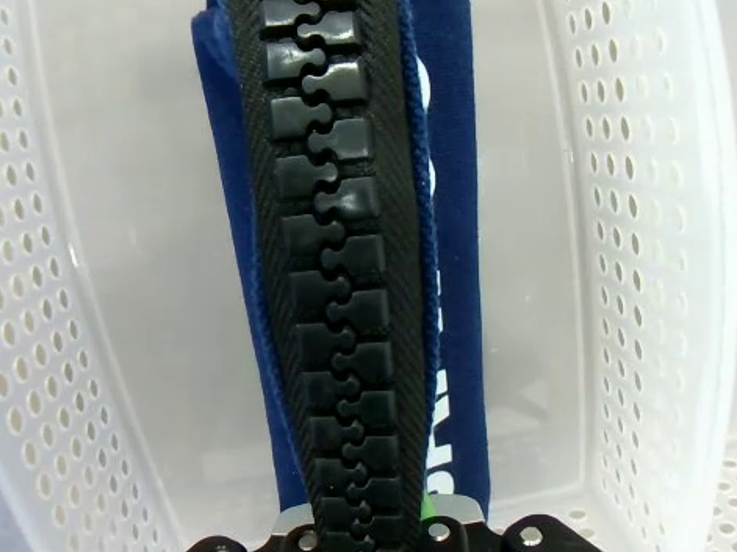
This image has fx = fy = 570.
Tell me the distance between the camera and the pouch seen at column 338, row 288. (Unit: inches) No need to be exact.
The camera is 3 in from the pouch seen at column 338, row 288.
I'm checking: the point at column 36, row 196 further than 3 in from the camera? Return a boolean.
true
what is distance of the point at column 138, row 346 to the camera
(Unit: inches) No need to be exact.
8 in or so.
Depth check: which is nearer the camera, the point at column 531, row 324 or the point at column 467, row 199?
The point at column 467, row 199 is nearer the lens.
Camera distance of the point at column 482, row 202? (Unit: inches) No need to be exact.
8 in.
